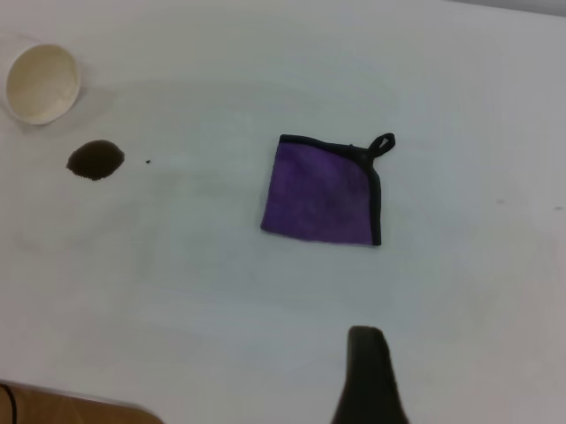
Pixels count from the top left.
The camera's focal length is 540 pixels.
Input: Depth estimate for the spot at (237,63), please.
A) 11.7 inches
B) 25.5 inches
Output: B
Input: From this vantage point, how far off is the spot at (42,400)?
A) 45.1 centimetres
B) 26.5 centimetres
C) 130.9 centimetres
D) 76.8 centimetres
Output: A
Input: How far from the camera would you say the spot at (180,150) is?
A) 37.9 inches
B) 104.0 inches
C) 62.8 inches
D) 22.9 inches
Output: D
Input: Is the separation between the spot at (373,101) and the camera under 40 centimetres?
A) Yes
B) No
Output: B
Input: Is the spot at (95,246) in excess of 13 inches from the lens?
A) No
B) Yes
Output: B
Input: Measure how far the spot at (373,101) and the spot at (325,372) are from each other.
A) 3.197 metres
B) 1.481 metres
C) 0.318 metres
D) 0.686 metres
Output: C
